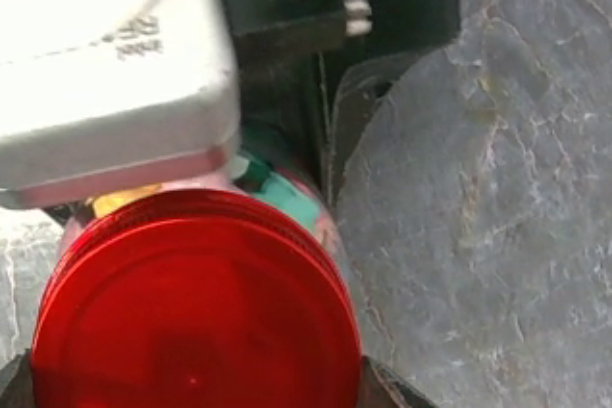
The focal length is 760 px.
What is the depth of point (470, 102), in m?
0.261
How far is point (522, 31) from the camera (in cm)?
25.3
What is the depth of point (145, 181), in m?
0.116
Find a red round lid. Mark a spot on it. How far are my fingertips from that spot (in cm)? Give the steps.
Where the fingertips would meet: at (202, 382), depth ≈ 14.9 cm
Red round lid: at (197, 351), depth ≈ 14.4 cm
Forward = object depth - fingertip depth = 14.4 - 14.9 = -0.5 cm
Right of the fingertips ≈ -0.1 cm
Down from the fingertips ≈ -0.7 cm
Distance = √(forward² + right² + down²) = √((-0.5)² + (-0.1)² + (-0.7)²) = 0.9 cm
